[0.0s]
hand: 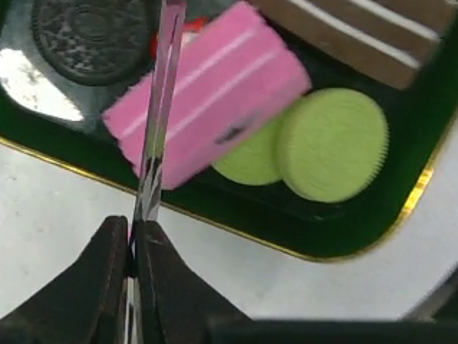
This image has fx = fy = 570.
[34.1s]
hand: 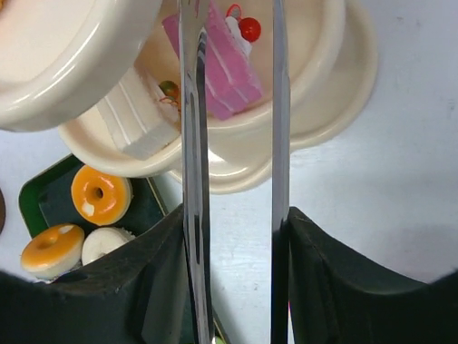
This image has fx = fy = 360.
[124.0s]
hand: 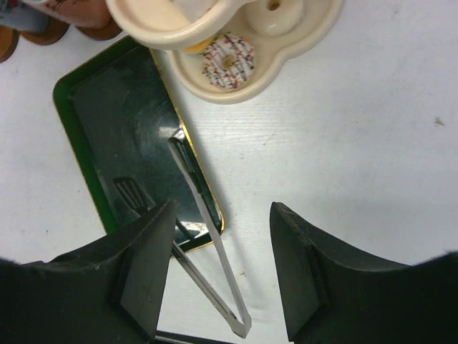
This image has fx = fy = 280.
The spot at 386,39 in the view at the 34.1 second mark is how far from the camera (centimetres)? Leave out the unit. 31.6
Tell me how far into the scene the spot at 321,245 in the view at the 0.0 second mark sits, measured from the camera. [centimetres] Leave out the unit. 23.3
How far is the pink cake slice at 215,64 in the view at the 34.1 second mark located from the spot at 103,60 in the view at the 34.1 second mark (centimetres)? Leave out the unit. 9.1
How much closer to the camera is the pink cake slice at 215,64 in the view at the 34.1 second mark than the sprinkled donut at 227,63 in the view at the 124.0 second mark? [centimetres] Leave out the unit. 16.0
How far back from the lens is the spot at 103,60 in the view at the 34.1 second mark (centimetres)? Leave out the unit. 11.1
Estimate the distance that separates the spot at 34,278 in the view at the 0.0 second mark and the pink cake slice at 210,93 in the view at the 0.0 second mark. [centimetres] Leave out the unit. 12.1
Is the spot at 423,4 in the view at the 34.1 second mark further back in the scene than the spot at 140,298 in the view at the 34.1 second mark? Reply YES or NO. YES
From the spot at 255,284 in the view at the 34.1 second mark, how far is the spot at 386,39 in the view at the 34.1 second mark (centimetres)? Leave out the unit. 27.3
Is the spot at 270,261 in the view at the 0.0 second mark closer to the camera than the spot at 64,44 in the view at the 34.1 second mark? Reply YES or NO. NO
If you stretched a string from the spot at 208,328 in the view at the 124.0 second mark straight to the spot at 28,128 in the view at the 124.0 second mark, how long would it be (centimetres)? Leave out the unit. 44.2
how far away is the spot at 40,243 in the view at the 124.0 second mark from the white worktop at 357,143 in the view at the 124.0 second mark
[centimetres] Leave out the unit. 53.0
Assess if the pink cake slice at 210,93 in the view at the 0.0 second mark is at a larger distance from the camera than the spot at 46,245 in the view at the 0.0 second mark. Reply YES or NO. NO
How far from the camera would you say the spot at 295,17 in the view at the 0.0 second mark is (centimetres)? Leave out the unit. 19.9
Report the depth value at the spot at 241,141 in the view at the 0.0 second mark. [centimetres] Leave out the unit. 20.6
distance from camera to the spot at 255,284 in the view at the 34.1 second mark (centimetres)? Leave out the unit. 37.7
